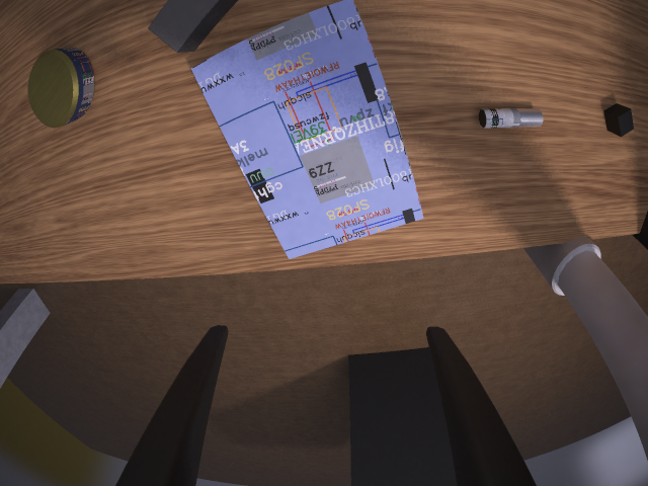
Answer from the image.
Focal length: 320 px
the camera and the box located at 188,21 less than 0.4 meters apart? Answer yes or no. yes
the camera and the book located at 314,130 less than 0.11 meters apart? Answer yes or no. no
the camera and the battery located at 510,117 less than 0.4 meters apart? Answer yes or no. yes
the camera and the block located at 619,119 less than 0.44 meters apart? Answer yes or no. yes
